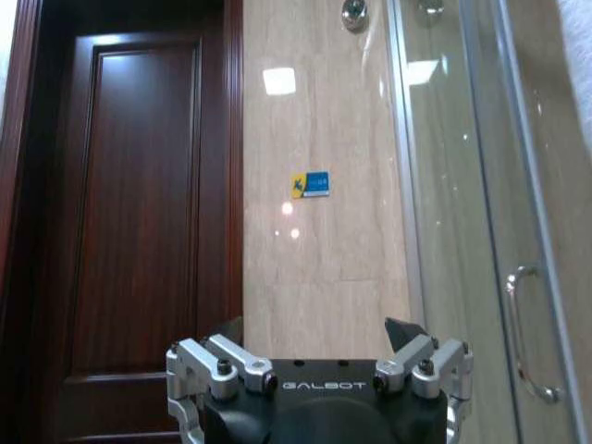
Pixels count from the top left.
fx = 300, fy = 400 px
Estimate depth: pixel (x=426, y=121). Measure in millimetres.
962
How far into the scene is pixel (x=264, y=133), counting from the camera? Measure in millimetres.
984
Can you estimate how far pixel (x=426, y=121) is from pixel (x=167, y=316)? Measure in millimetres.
952
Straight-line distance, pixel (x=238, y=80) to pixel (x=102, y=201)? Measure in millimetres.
566
